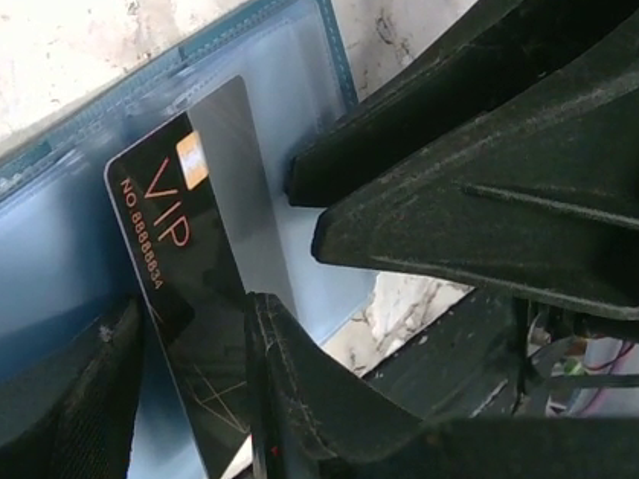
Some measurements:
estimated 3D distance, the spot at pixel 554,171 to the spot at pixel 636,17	3.6 cm
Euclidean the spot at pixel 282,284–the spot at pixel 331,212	3.7 cm
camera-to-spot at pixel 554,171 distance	15.9 cm
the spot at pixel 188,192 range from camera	14.5 cm
